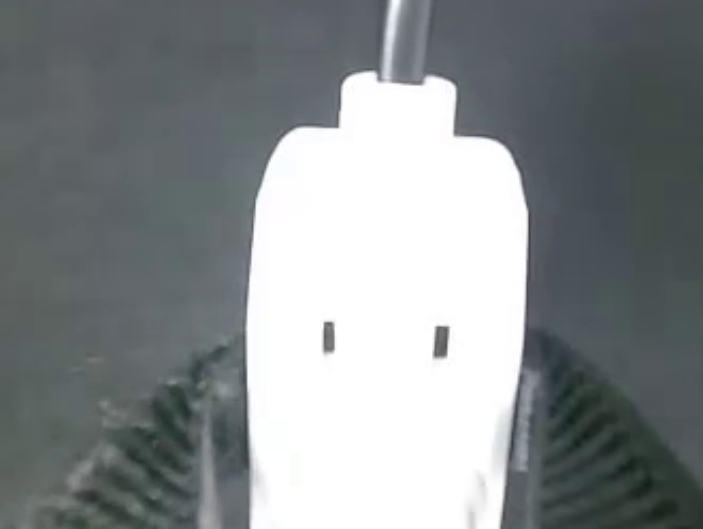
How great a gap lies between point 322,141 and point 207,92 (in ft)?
0.158

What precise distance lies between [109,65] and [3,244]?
0.039m

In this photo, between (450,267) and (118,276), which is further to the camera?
(118,276)

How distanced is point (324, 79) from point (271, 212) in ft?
0.150

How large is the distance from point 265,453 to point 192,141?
0.067 metres

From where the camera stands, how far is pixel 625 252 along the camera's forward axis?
0.175 meters

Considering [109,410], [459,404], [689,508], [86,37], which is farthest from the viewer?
[109,410]

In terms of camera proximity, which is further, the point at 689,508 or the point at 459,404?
the point at 459,404

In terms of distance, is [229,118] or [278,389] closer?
[278,389]

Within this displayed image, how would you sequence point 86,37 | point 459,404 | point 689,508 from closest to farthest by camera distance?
point 689,508 → point 459,404 → point 86,37

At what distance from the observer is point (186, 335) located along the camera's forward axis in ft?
0.602

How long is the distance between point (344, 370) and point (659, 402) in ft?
0.291

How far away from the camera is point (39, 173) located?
0.568 feet

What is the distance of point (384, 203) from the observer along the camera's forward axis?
0.121m

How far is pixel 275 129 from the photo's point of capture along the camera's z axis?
0.552ft

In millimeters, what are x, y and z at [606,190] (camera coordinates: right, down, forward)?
(46, -13, 170)

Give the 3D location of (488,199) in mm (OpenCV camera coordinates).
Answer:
(17, -8, 119)

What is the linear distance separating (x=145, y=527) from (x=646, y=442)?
2.14 inches

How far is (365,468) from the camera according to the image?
117mm

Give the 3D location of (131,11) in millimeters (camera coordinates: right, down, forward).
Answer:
(-36, -42, 162)

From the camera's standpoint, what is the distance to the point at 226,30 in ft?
0.533

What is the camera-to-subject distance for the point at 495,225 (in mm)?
119

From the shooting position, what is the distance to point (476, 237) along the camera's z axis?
0.390ft
